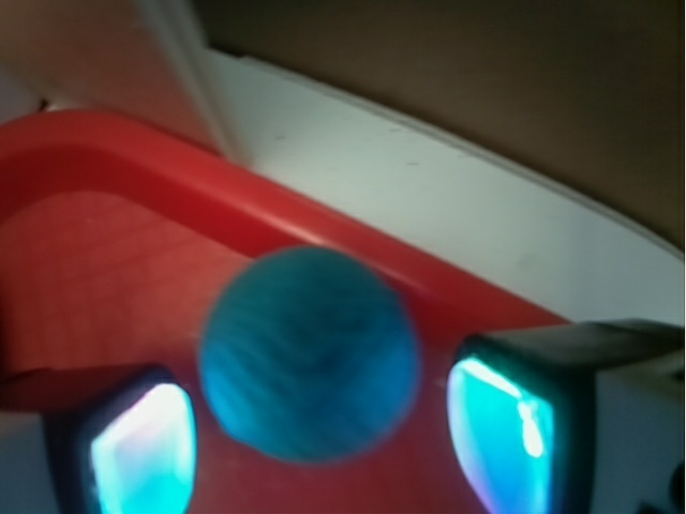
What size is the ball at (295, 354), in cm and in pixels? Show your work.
Real size ≈ 3.7 cm
Edge pixels: (200, 354), (418, 354)
Size in the image = 418 − 200 = 218 px
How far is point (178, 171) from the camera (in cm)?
8.3
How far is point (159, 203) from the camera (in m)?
0.093
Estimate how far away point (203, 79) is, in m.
0.063
